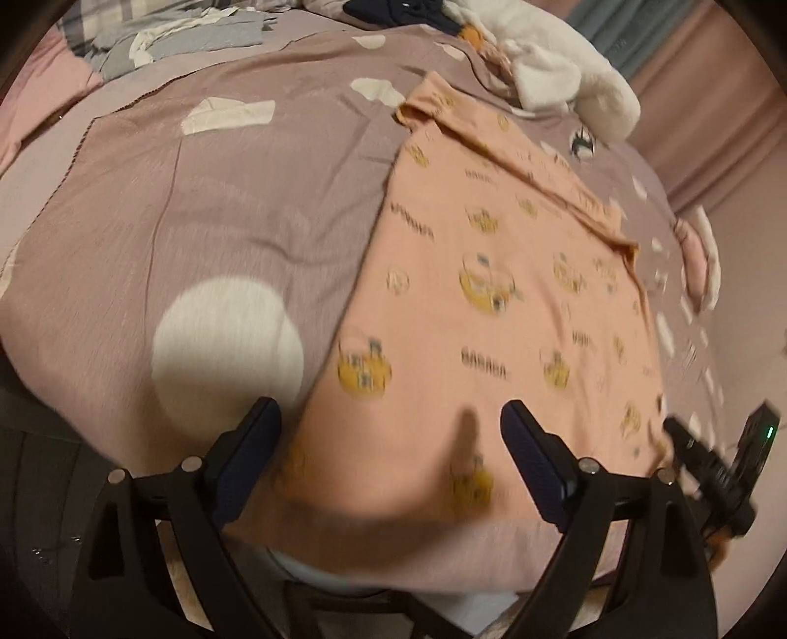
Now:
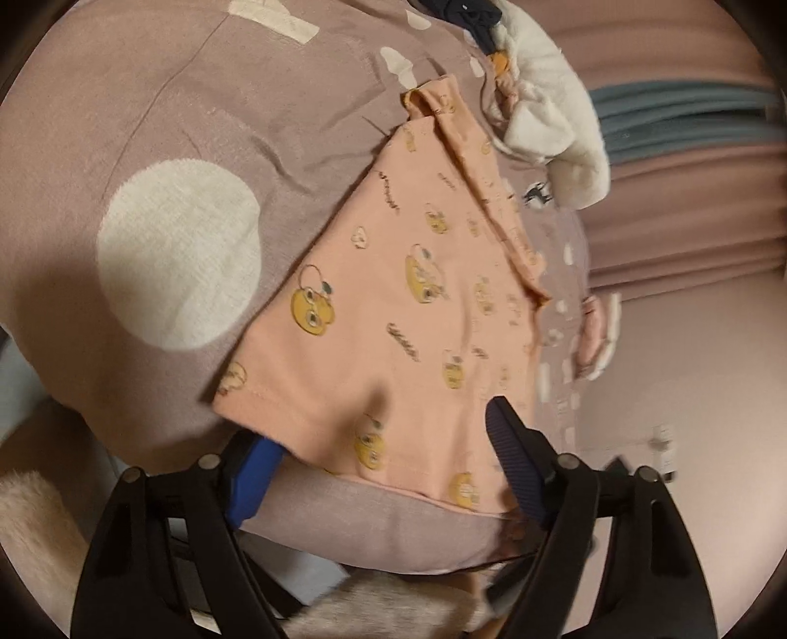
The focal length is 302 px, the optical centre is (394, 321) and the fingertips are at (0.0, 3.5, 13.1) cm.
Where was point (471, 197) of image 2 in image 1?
[513, 178]
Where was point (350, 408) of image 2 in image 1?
[439, 454]
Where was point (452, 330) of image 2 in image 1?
[541, 327]
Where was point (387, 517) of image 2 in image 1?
[515, 547]
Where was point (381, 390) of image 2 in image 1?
[471, 423]
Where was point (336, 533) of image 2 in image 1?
[465, 574]
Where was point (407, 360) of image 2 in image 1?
[493, 381]
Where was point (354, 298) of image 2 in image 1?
[410, 342]
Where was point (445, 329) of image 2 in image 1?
[532, 329]
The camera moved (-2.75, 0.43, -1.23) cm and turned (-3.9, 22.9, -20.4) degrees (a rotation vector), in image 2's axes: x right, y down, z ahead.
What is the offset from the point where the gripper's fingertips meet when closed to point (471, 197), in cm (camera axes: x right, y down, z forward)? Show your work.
Match in image 1: (513, 178)
Lens distortion: too large to triangulate
Depth by eye ≈ 29.3 cm
Right of the camera ≈ 8.1 cm
Down from the camera ≈ -13.1 cm
From the fingertips = (right, down, depth) - fingertips = (8.1, -13.1, 29.3) - (0.0, 3.5, 13.1) = (8.1, -16.6, 16.2) cm
Between the fingers? no
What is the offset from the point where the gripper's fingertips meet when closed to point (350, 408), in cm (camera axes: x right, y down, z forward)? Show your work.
Match in image 1: (439, 454)
Lens distortion: small
Without the rotation = (439, 454) rotated by (3.9, -22.9, 20.4) degrees = (272, 422)
Parallax in x = 272 - 350 = -78 px
Pixels from centre = 272 - 394 = -122 px
Depth = (focal length · move right - pixels from centre · move ahead) / parallax = (302 · (-2.75) - (-122) · (-1.23)) / (-78) = (-830.5 - 150.06) / (-78) = -980.56 / (-78) = 12.6 cm
Right of the camera ≈ -1.9 cm
Down from the camera ≈ 3.8 cm
From the fingertips = (right, down, depth) - fingertips = (-1.9, 3.8, 12.6) - (0.0, 3.5, 13.1) = (-1.9, 0.3, -0.5) cm
Between the fingers? yes
